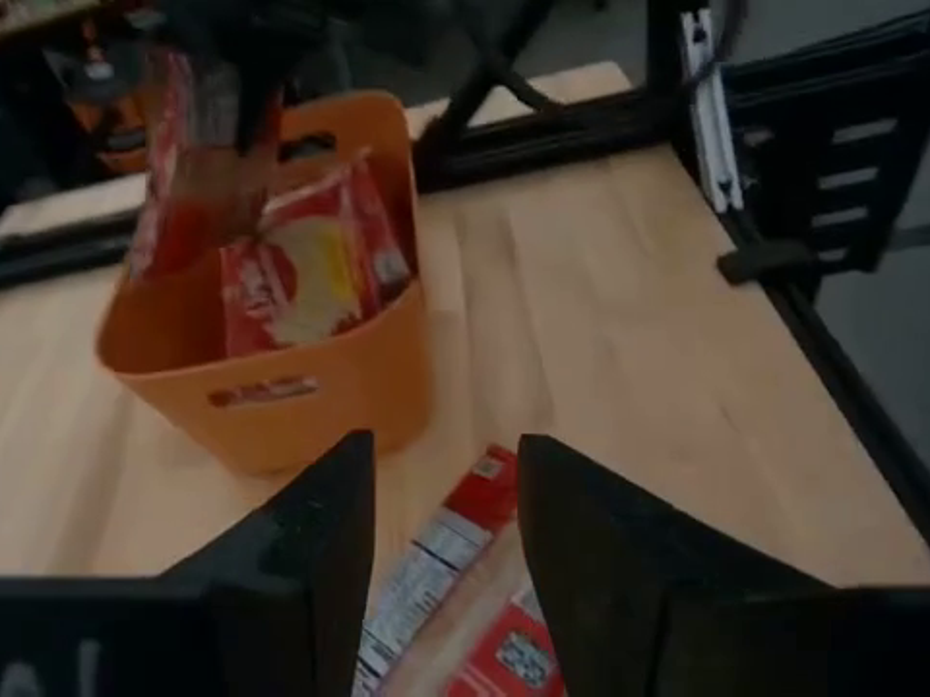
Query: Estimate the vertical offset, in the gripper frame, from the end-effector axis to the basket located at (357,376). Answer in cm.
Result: Down 7.2cm.
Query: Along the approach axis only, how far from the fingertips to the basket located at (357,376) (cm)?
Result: About 21.9cm.
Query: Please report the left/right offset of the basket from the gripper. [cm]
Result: Left 3.3cm.
